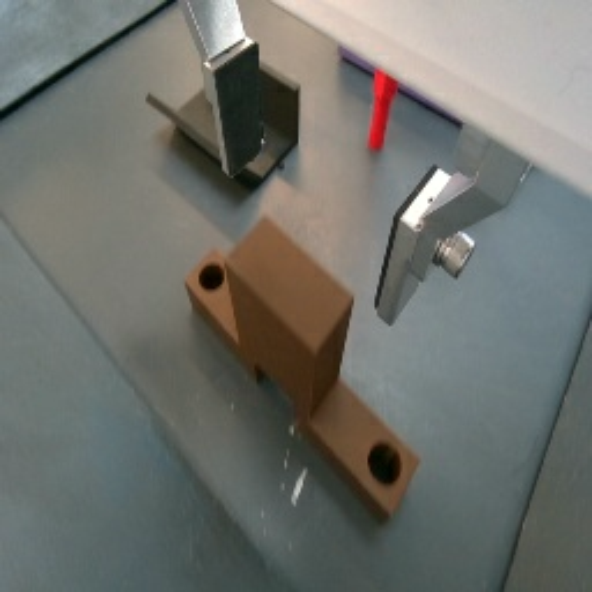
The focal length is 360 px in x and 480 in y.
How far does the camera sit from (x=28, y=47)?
1.299ft

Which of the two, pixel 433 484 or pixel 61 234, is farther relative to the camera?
pixel 61 234

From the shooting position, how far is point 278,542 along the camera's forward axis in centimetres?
21.9

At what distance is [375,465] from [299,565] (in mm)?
66

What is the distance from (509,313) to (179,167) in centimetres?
30.9

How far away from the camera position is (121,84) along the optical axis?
1.342 ft

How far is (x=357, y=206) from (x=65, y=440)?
258 millimetres

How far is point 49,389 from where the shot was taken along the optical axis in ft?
0.709

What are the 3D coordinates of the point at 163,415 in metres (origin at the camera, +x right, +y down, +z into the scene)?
(-0.089, 0.063, 0.252)

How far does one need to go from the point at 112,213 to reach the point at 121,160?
53 mm

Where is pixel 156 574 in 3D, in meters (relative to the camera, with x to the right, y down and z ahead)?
(-0.064, 0.101, 0.172)

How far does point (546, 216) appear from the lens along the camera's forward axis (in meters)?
0.322

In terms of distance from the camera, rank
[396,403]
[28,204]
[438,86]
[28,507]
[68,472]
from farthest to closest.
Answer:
[28,204] → [396,403] → [68,472] → [28,507] → [438,86]

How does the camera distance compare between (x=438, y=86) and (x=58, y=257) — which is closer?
(x=438, y=86)

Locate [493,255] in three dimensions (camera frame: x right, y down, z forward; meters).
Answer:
(0.174, -0.026, 0.305)

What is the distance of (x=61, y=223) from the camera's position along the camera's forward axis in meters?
0.325

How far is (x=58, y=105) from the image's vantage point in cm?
39.5

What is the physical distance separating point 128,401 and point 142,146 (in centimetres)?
21.3

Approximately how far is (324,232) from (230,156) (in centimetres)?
17.2

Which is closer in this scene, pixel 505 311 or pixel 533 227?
pixel 505 311

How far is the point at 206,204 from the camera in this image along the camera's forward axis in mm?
332

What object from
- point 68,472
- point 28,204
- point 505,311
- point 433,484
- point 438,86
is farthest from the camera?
point 28,204

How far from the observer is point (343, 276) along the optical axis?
29.8 centimetres
